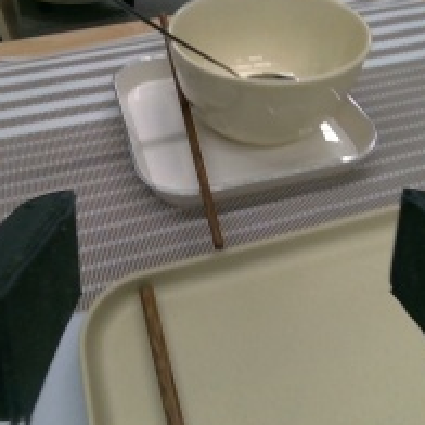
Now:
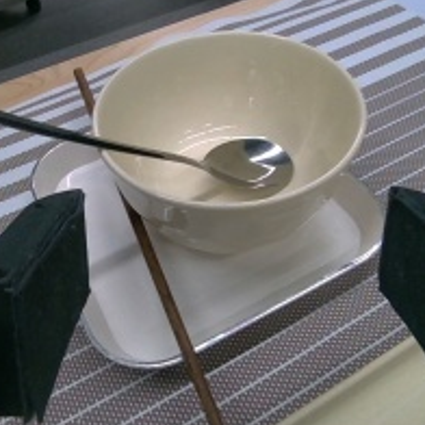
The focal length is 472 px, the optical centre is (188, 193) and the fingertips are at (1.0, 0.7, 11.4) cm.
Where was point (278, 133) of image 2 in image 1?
[307, 72]
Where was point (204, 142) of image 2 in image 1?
[247, 72]
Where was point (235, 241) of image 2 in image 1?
[256, 128]
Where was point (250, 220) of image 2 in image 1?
[267, 97]
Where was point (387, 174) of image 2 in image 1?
[393, 122]
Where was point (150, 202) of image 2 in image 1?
[201, 80]
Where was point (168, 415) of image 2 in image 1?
[185, 233]
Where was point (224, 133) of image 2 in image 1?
[263, 68]
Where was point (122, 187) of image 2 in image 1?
[181, 75]
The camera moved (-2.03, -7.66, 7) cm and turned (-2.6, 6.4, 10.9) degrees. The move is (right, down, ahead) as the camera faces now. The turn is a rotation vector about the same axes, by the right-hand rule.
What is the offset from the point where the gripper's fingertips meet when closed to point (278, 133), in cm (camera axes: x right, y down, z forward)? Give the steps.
In image 1: (307, 72)
Lens distortion: small
Corrected for the turn = (307, 72) rotated by (2.6, -6.4, -10.9) degrees = (227, 36)
Shift in y = 36 - 133 = -97 px
Pixels from centre = 36 - 193 = -157 px
Depth = (focal length · move down - pixels from centre · move ahead) / shift = (472 · (-7.66) - (-157) · 7) / (-97) = (-3615.52 - (-1099)) / (-97) = -2516.52 / (-97) = 25.9 cm
Right of the camera = (x - centre x) · depth / focal length = (278 - 188) · 25.9 / 472 = 4.9 cm
Down from the camera = (y - centre y) · depth / focal length = (133 - 193) · 25.9 / 472 = -3.3 cm
From the fingertips = (right, down, depth) - fingertips = (4.9, -3.3, 25.9) - (1.0, 0.7, 11.4) = (3.9, -4.0, 14.5) cm
If I closed now, would that point be between the fingertips? no
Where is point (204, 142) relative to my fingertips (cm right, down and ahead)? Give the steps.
In image 1: (247, 72)
Lens distortion: small
Corrected for the turn = (247, 72) rotated by (2.6, -6.4, -10.9) degrees = (169, 46)
Shift in y = 46 - 142 = -96 px
Pixels from centre = 46 - 193 = -147 px
Depth = (focal length · move down - pixels from centre · move ahead) / shift = (472 · (-7.66) - (-147) · 7) / (-96) = (-3615.52 - (-1029)) / (-96) = -2586.52 / (-96) = 26.9 cm
Right of the camera = (x - centre x) · depth / focal length = (204 - 188) · 26.9 / 472 = 0.9 cm
Down from the camera = (y - centre y) · depth / focal length = (142 - 193) · 26.9 / 472 = -2.9 cm
From the fingertips = (right, down, depth) - fingertips = (0.9, -2.9, 26.9) - (1.0, 0.7, 11.4) = (-0.1, -3.6, 15.5) cm
If I closed now, would that point be between the fingertips? no
